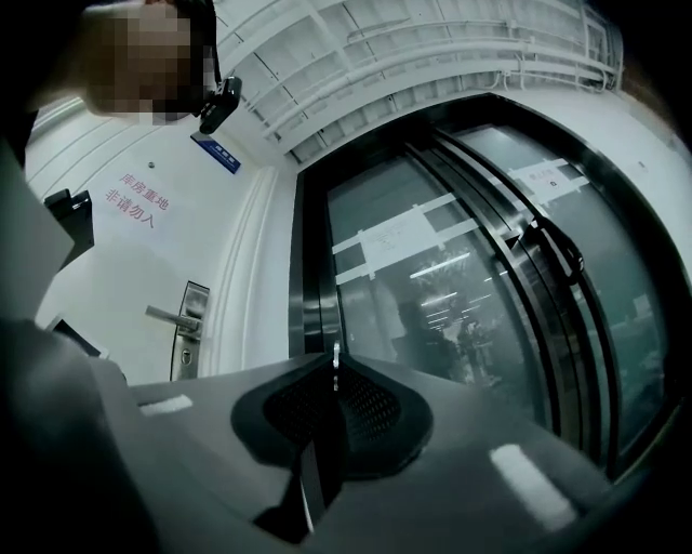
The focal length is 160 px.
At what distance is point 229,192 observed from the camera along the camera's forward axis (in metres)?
0.558

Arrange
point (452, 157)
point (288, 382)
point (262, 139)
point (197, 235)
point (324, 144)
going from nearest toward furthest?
point (288, 382)
point (197, 235)
point (452, 157)
point (262, 139)
point (324, 144)

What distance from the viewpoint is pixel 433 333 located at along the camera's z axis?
45.0 centimetres

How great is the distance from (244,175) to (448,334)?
1071mm

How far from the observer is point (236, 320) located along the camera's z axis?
399mm

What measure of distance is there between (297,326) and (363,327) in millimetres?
242

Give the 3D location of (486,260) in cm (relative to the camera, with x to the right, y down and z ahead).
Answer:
(46.8, -4.3, 44.2)

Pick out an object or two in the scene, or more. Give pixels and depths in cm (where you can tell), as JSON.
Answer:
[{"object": "lock plate", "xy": [191, 325]}, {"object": "key", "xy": [336, 353], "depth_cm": 10.2}]

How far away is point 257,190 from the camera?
2.226ft

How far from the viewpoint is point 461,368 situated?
14.55 inches

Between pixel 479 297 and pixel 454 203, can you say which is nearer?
pixel 479 297

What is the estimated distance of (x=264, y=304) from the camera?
51.9 cm

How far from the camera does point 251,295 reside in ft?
1.537

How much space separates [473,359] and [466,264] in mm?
301

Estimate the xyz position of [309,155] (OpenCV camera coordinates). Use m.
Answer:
(-0.318, -1.063, 1.265)

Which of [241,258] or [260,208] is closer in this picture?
[241,258]

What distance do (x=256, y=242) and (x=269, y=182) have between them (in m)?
0.431

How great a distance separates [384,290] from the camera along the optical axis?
591 millimetres
